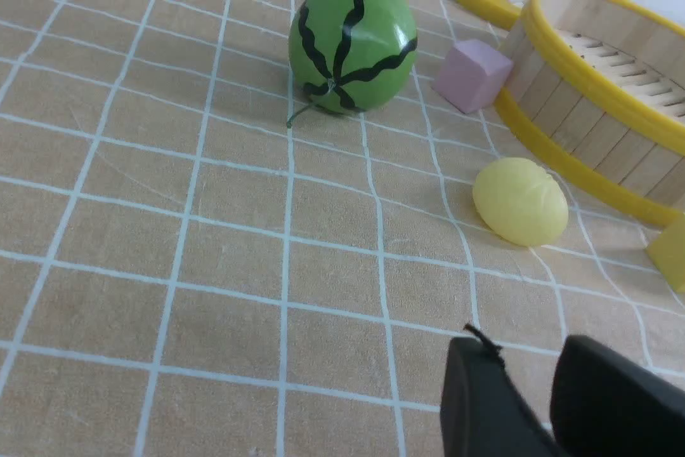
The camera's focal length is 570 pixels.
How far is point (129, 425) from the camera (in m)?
0.187
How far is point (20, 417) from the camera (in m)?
0.179
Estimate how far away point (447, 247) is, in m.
0.300
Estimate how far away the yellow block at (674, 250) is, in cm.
34.4
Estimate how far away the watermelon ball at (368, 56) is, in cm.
32.1
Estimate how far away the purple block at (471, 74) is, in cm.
38.3
